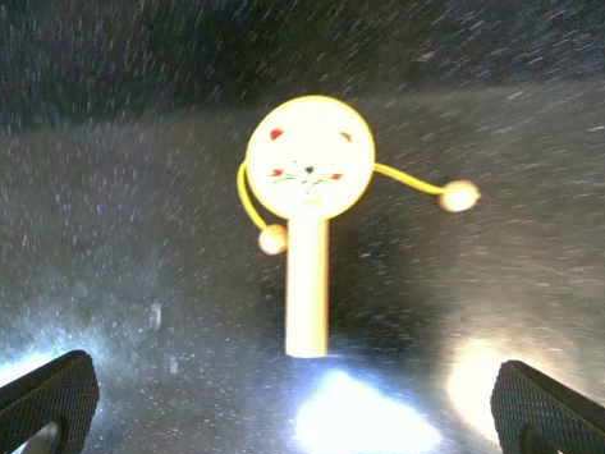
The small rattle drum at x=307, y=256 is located 62 millimetres from the end effector's fingertips.
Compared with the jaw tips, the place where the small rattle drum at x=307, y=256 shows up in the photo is higher.
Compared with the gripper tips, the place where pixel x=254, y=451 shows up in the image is lower.
